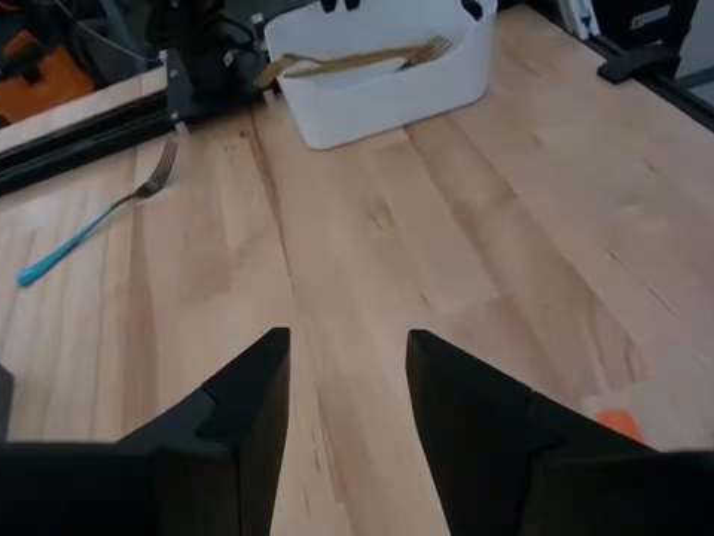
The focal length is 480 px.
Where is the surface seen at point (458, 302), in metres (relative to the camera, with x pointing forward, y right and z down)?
(0.330, 0.067, 0.023)

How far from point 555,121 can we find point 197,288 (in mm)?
333

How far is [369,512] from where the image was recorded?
0.256m

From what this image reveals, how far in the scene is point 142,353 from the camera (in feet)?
1.151

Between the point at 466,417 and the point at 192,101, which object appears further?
the point at 192,101

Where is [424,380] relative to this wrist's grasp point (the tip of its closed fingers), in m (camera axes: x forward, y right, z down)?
(-0.015, 0.013, 0.002)

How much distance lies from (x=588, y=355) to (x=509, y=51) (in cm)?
35.0

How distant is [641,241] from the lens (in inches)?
13.13

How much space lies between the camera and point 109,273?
0.416 m

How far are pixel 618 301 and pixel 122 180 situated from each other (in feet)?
1.561

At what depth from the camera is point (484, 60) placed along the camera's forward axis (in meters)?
0.437

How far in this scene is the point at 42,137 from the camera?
1.884 ft

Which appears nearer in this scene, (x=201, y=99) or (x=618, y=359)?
(x=618, y=359)

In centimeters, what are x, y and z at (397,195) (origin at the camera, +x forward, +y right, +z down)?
(40.7, 3.3, -6.0)

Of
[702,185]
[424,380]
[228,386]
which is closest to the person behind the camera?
[228,386]

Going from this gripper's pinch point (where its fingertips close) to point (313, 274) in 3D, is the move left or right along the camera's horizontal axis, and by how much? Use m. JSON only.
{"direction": "left", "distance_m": 0.034}

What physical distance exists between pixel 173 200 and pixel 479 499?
451mm

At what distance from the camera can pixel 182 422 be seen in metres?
0.062

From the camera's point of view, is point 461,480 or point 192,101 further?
point 192,101

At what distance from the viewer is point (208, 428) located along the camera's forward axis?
0.061 m

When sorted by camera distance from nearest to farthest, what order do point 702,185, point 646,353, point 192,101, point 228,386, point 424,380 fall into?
point 228,386
point 424,380
point 646,353
point 702,185
point 192,101

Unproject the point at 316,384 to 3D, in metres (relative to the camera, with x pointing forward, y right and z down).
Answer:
(0.310, -0.027, 0.075)

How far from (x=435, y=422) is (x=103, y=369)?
13.17 inches

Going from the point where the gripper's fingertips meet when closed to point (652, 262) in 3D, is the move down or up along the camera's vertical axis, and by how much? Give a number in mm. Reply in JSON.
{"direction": "up", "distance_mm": 23}

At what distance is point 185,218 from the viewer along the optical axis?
444 millimetres

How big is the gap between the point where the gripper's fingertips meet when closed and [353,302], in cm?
23.6

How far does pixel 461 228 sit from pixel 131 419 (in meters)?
0.274
